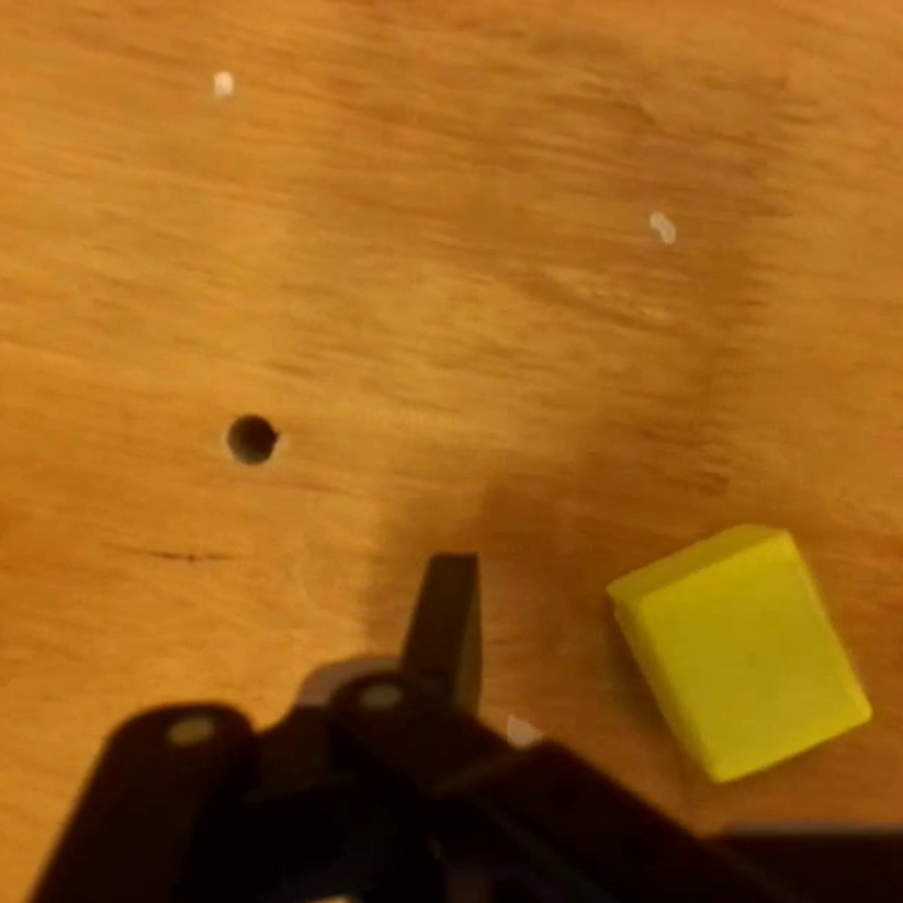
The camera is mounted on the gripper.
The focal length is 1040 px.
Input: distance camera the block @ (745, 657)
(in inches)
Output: Maybe 6.6 inches.
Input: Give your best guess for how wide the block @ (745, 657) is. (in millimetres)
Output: I'd say 31 millimetres.
